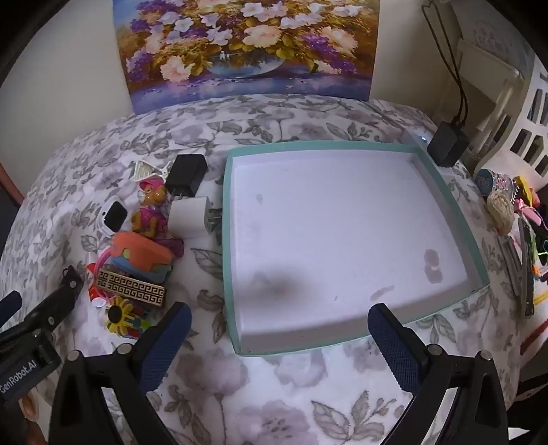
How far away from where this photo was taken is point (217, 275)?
199mm

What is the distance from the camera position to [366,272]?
19.3 centimetres

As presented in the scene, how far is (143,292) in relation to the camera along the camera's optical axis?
16.9cm

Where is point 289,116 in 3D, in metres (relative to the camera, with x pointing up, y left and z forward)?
(0.189, -0.026, 0.346)

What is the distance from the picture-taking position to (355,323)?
0.167m

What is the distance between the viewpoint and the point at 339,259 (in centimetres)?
20.1

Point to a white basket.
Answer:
(530,112)

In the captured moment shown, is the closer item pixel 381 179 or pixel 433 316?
pixel 433 316

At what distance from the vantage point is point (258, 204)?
0.240 metres

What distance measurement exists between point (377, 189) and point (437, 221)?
9.7 centimetres

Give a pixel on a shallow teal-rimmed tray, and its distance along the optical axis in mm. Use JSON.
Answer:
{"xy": [227, 219], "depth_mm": 204}

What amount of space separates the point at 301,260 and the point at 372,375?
0.134 m

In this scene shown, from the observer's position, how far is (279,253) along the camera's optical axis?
20.7cm

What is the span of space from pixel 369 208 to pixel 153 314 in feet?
0.869

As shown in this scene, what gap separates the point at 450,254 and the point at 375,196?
126mm

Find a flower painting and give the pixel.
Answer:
(246, 46)

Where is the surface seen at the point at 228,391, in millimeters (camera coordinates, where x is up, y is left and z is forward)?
(-145, 41, 138)

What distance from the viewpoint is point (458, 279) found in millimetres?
180

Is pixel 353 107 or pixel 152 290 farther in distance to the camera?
pixel 353 107

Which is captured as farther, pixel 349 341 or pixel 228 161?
pixel 228 161
